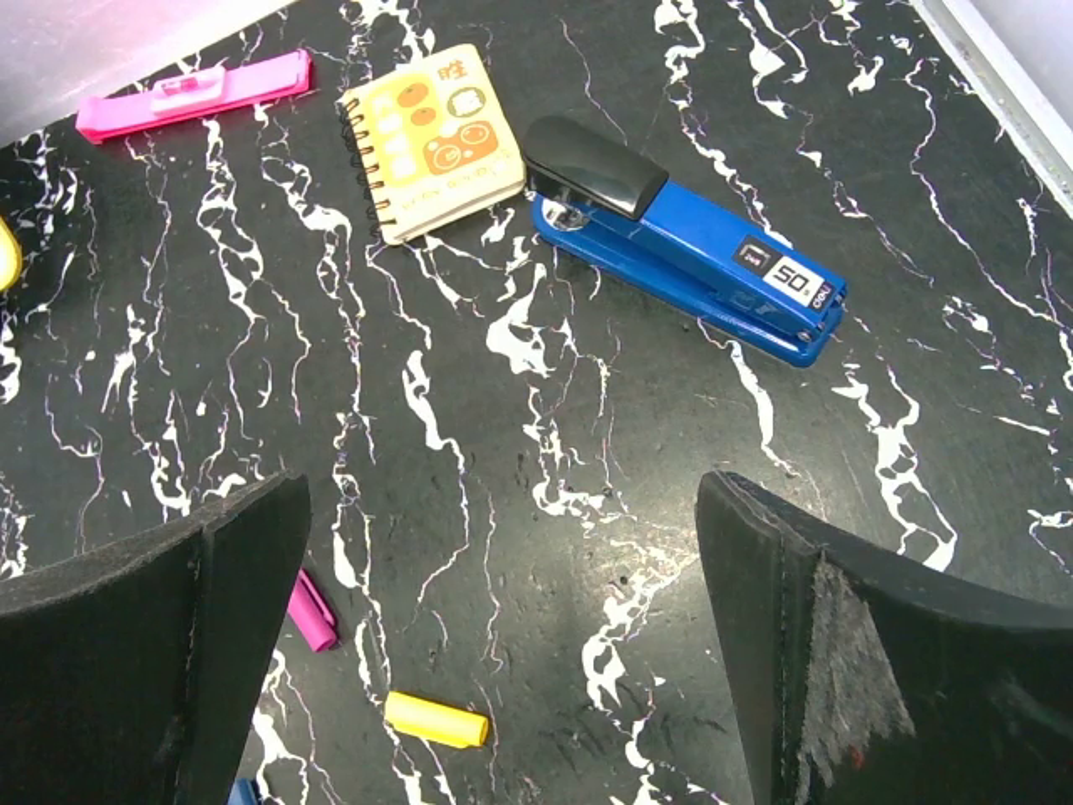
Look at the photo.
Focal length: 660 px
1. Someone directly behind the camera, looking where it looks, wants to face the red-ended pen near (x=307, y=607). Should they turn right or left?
left
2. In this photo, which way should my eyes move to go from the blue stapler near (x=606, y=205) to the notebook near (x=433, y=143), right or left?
left
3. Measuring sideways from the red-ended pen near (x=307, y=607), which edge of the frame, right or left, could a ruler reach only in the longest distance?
right
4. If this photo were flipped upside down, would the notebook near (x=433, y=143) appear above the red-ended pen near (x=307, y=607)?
no
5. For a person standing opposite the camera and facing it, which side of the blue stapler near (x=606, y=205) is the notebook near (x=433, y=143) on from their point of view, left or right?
right
